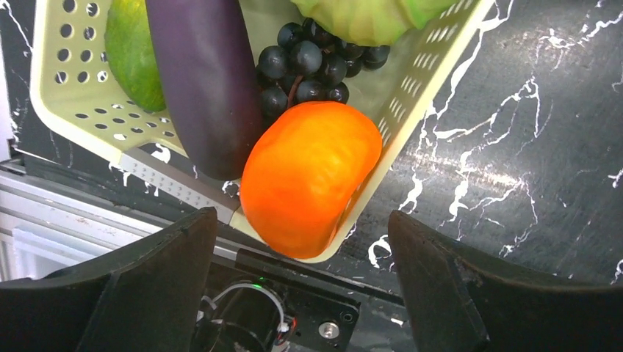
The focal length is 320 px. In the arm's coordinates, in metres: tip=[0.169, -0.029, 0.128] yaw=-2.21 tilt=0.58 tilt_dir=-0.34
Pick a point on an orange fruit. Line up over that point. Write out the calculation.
Orange fruit: pixel (308, 176)
Going straight down, the gripper lands at: (300, 216)
Gap right in the image ≈ 0.005 m
Gap up in the image ≈ 0.022 m
Image right, in the arm's axes = (cos(yaw), sin(yaw)) = (cos(-2.21), sin(-2.21)) = (-0.597, -0.803)
Image up, in the arm's axes = (-sin(yaw), cos(yaw)) = (0.803, -0.597)
Move = gap right * image right + gap up * image up = 0.005 * (-0.597, -0.803) + 0.022 * (0.803, -0.597) = (0.015, -0.017) m
Target = tip + move = (0.169, -0.029) + (0.015, -0.017) = (0.184, -0.046) m
Distance to move = sqrt(0.015^2 + (-0.017)^2) = 0.023 m
Lined up to begin with (within 0.02 m)? 0.023 >= 0.02, so no
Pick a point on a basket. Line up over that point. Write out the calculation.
Basket: pixel (73, 73)
Going straight down, the gripper lands at: (300, 216)
Gap right in the image ≈ -0.152 m
Gap up in the image ≈ 0.064 m
Image right, in the arm's axes = (cos(yaw), sin(yaw)) = (cos(-2.21), sin(-2.21)) = (-0.597, -0.803)
Image up, in the arm's axes = (-sin(yaw), cos(yaw)) = (0.803, -0.597)
Move = gap right * image right + gap up * image up = -0.152 * (-0.597, -0.803) + 0.064 * (0.803, -0.597) = (0.142, 0.084) m
Target = tip + move = (0.169, -0.029) + (0.142, 0.084) = (0.311, 0.055) m
Distance to move = sqrt(0.142^2 + 0.084^2) = 0.165 m
Lined up to begin with (within 0.02 m)? 0.165 >= 0.02, so no
